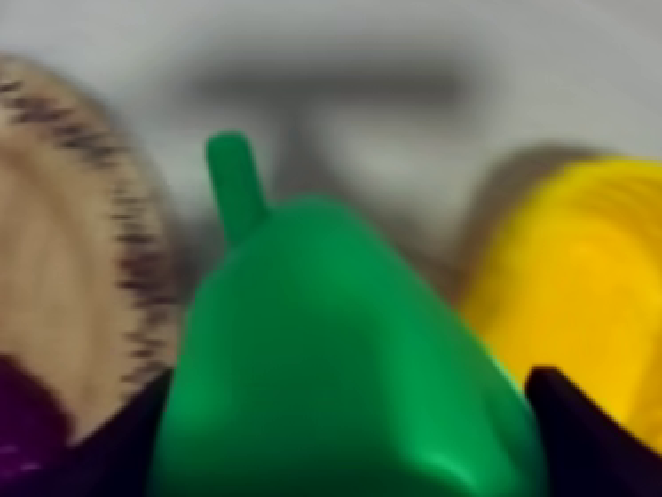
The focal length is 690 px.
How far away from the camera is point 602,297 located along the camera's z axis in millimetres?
380

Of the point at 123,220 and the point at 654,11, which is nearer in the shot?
the point at 123,220

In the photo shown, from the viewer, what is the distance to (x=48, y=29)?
356 millimetres

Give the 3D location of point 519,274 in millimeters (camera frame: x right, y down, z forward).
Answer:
(105, 15, 376)

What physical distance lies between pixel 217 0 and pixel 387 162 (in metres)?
0.132

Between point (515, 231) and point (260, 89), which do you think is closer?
point (515, 231)

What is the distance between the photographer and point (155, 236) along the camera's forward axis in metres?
0.348

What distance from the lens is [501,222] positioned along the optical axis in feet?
1.239

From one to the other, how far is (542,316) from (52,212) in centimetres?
27.7

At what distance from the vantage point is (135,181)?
347 mm

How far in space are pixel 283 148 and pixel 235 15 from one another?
81 millimetres

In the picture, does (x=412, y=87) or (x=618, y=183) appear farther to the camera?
(x=412, y=87)

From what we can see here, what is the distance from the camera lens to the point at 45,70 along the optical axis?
345 mm

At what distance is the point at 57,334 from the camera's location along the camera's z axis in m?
0.352

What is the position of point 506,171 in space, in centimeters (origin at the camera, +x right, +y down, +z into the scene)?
(9.9, -4.3, 37.9)

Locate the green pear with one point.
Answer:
(338,382)

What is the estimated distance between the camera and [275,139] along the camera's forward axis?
0.367m

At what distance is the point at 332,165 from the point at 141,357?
0.472 feet
